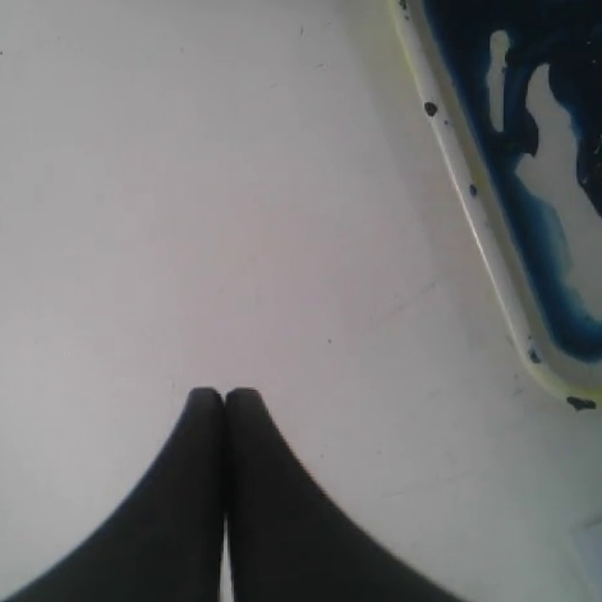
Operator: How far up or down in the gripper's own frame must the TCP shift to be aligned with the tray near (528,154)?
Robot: up by 26 millimetres
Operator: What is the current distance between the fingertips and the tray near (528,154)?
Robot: 190 millimetres
